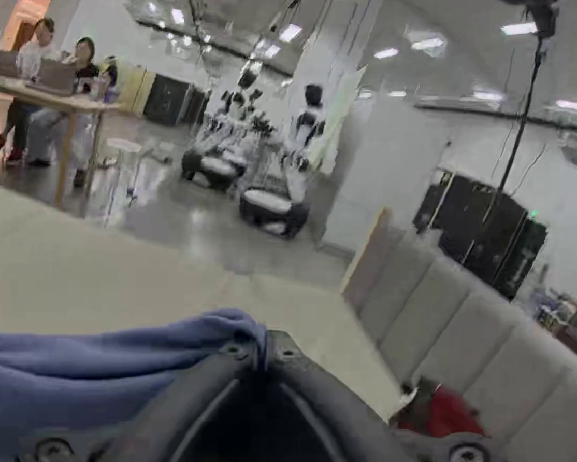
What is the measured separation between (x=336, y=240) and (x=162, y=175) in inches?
85.62

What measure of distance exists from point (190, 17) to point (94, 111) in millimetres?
7225

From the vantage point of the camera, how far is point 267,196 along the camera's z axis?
9.574 ft

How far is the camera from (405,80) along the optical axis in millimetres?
6694

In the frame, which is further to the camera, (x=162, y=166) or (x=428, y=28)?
(x=428, y=28)

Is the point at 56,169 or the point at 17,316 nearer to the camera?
the point at 17,316

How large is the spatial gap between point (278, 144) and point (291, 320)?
7.130 feet

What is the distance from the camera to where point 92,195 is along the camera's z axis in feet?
6.666

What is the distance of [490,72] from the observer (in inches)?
234.39

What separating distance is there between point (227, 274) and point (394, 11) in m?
7.156

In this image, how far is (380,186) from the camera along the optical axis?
3.038m

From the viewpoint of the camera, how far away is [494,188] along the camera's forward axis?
10.511 feet

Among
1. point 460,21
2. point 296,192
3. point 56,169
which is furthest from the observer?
point 460,21

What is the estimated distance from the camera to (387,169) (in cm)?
297.9

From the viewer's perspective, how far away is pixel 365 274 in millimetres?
1052

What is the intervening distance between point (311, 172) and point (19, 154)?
3.039m

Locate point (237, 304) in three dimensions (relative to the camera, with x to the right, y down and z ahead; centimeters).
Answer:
(-14.3, 21.3, 83.0)

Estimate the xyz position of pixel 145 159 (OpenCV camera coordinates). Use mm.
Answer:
(-1921, -937, 3580)

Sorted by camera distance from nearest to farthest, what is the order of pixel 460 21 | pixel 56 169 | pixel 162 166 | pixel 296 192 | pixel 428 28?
pixel 56 169 < pixel 296 192 < pixel 162 166 < pixel 460 21 < pixel 428 28

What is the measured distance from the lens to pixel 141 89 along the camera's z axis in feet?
20.337

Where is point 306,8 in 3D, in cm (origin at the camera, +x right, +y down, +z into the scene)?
(49.6, -501.5, 541.0)

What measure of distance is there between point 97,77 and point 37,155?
0.941 meters
